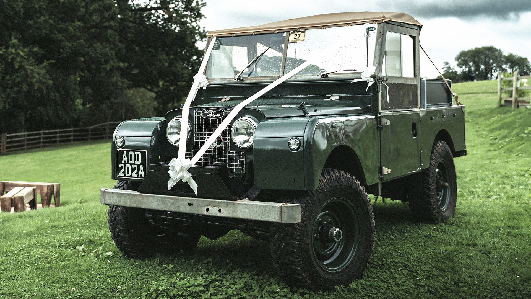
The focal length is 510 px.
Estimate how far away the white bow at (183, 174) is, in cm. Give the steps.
Edge pixels: (172, 158), (196, 195)
True size ≈ 36.5 cm
Apparent size = √((196 - 172)² + (195 - 158)²) = 44 px
Distance = focal length · true size / apparent size = 510 · 36.5 / 44 = 423.1 cm
